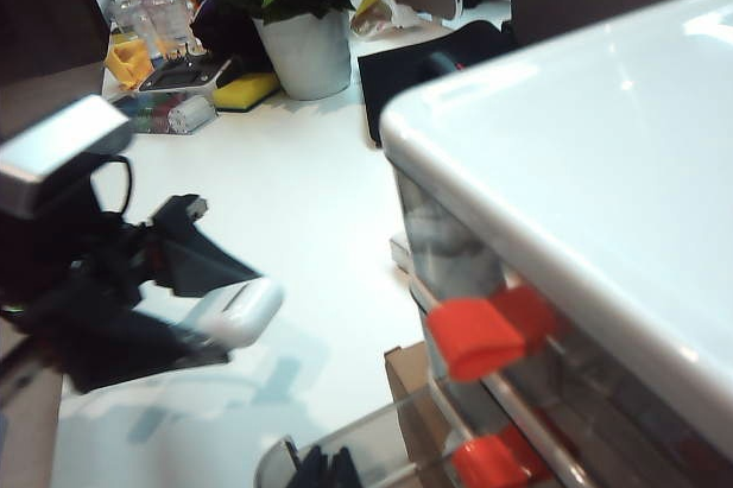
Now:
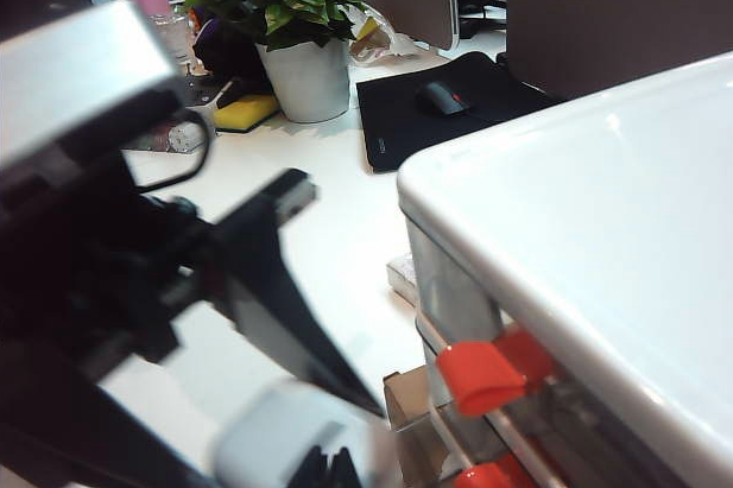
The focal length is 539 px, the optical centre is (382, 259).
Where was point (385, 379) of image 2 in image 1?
[386, 354]
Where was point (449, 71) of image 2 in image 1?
[453, 41]
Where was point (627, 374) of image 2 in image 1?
[638, 317]
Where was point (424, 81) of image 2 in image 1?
[427, 51]
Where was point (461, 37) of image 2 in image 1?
[465, 6]
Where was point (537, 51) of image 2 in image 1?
[543, 16]
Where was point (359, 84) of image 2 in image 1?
[360, 58]
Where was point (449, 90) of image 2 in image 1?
[453, 60]
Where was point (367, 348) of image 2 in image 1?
[371, 324]
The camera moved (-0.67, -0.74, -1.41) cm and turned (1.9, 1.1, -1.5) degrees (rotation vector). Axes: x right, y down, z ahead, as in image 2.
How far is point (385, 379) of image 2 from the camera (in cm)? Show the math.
In image 1: (386, 354)
Lens distortion: small
Without the rotation = (386, 354) rotated by (-1.9, -1.1, 1.5) degrees = (373, 372)
Shift in x = 373 - 385 = -12 px
Pixels from centre = 373 - 382 = -9 px
Depth = (focal length * move right - pixels from centre * move ahead) / shift = (539 * (-0.67) - (-9) * (-1.41)) / (-12) = (-361.13 - 12.69) / (-12) = -373.82 / (-12) = 31.2 cm
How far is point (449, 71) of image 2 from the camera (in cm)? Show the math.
In image 1: (453, 41)
Lens distortion: small
Without the rotation = (453, 41) rotated by (-1.9, -1.1, 1.5) degrees = (447, 64)
Shift in y = 64 - 71 = -7 px, too small to triangulate
Depth ≈ 99.6 cm
